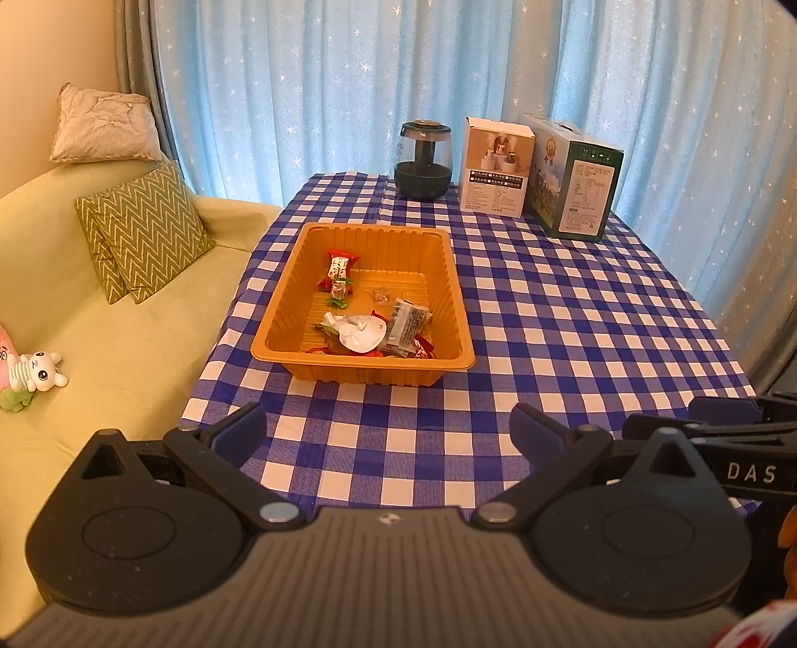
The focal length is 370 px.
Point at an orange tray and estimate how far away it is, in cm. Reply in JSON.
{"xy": [278, 318], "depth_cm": 39.1}
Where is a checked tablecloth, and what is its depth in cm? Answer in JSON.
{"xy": [573, 318], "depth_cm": 49.8}
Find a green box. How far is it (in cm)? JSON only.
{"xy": [573, 177], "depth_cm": 59.6}
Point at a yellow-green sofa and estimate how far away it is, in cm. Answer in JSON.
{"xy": [90, 318], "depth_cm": 91.3}
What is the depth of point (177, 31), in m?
0.875
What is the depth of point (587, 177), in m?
0.592
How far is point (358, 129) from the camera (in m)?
1.023
